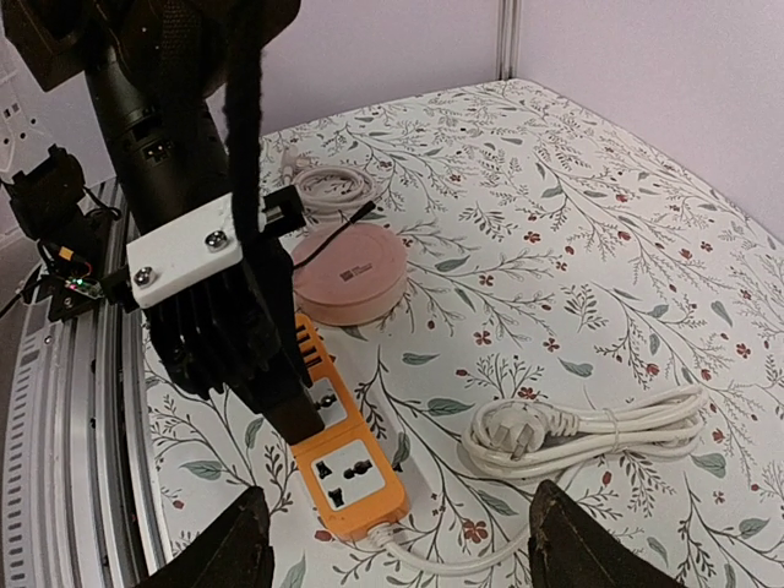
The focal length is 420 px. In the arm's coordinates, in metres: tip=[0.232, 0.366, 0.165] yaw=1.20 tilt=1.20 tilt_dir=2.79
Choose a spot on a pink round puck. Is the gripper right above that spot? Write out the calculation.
Pink round puck: pixel (349, 271)
Where the gripper would land: (415, 569)
Gap right in the picture ~ -0.041 m
Gap up in the picture ~ 0.216 m
Picture right, in the arm's axes = (cos(yaw), sin(yaw)) = (cos(1.20), sin(1.20)) = (0.362, 0.932)
Picture up, in the arm's axes = (-sin(yaw), cos(yaw)) = (-0.932, 0.362)
Move = gap right * picture right + gap up * picture up = -0.041 * (0.362, 0.932) + 0.216 * (-0.932, 0.362) = (-0.216, 0.040) m
New position = tip + move = (0.232, 0.366) + (-0.216, 0.040) = (0.016, 0.406) m
Length of the move = sqrt((-0.216)**2 + 0.040**2) = 0.220 m
Lined up (within 0.02 m)? 0.220 >= 0.02, so no
